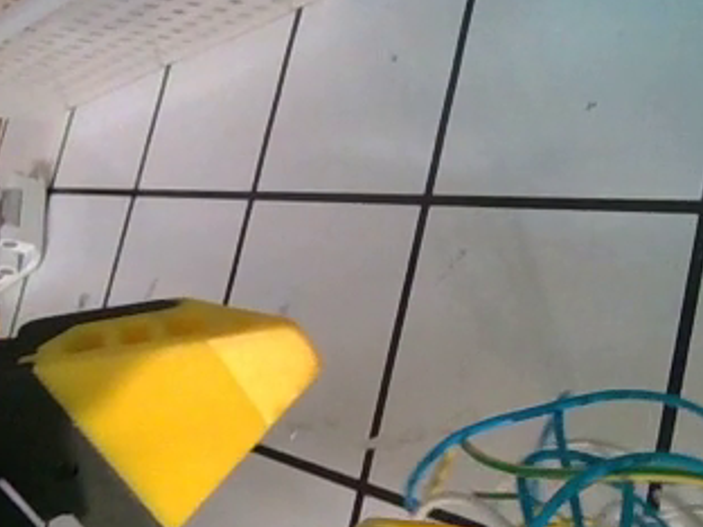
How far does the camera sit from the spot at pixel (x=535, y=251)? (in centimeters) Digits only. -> 27.4
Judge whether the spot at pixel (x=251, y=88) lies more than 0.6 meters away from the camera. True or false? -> false
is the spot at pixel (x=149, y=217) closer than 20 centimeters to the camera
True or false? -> false
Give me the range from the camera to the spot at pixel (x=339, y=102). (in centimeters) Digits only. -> 35.7
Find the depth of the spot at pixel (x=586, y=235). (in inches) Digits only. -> 10.3
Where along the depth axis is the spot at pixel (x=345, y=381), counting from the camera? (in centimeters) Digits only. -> 31.7
